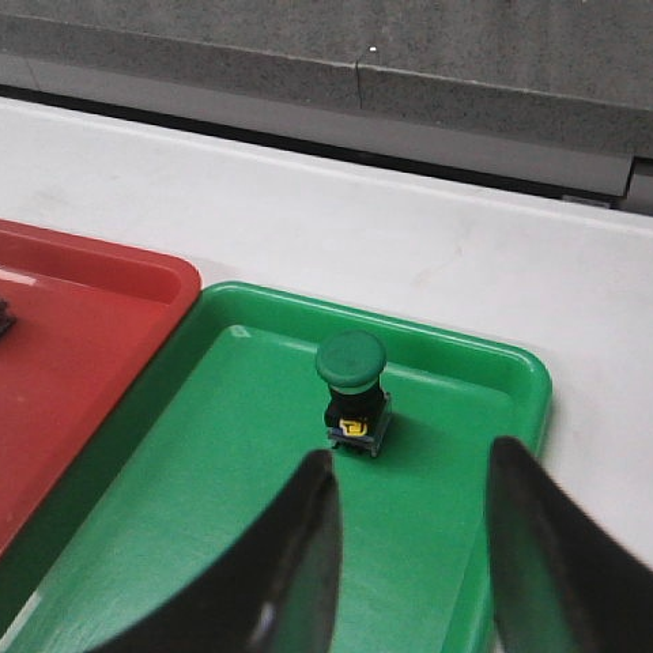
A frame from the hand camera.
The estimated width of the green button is 37 mm.
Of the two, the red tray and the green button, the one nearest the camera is the green button.
